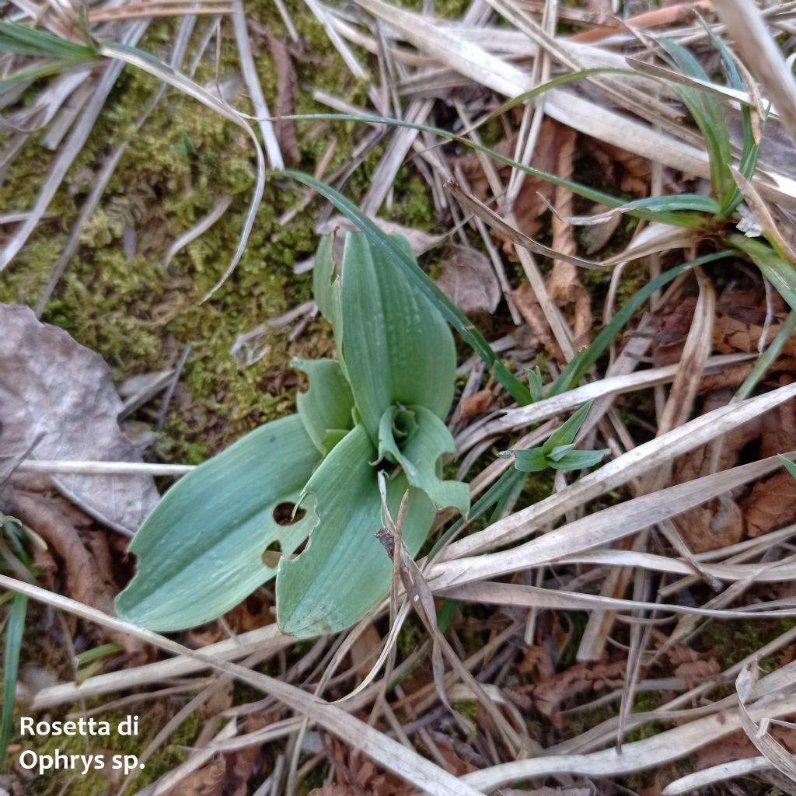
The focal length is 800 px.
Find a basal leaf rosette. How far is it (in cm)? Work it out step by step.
Position in the image: (317, 469)
Edges: (179, 628), (434, 306)
Size in pixels = √((434 − 179)² + (628 − 306)²) = 411 px
Physical size ≈ 8.6 cm
Distance from the camera = focal length × physical size ÷ size in pixels = 800 × 8.6 ÷ 411 = 16.7 cm
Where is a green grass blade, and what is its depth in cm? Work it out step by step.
Position in the image: (508, 161)
Edges: (283, 116), (703, 225)
Size in pixels = √((703 − 283)² + (225 − 116)²) = 434 px
Physical size ≈ 8.7 cm
Distance from the camera = focal length × physical size ÷ size in pixels = 800 × 8.7 ÷ 434 = 16.0 cm
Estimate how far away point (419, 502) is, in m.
0.170
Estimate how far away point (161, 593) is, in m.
0.164
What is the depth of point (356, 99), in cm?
19.4
